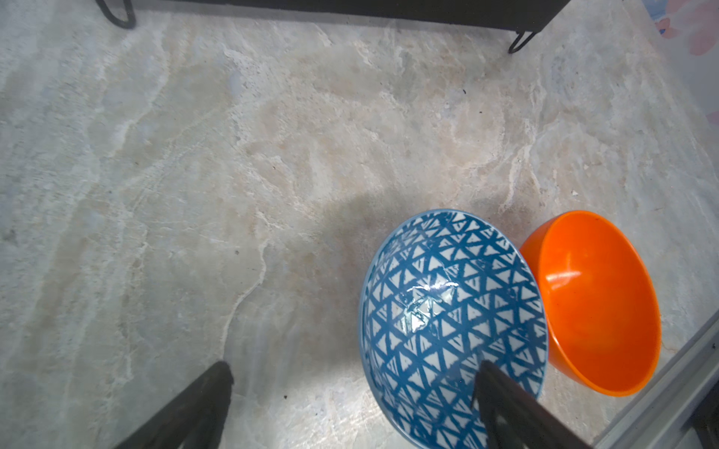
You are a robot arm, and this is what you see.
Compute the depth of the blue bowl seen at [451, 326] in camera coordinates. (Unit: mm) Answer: 176 mm.
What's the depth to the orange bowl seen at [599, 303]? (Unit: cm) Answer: 20.3 cm.
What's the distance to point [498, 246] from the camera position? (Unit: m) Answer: 0.159 m.
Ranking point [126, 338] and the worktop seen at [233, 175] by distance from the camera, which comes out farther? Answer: The worktop seen at [233, 175].
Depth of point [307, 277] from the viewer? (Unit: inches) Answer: 6.8 in.
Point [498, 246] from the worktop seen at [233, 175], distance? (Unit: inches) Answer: 7.1 in.
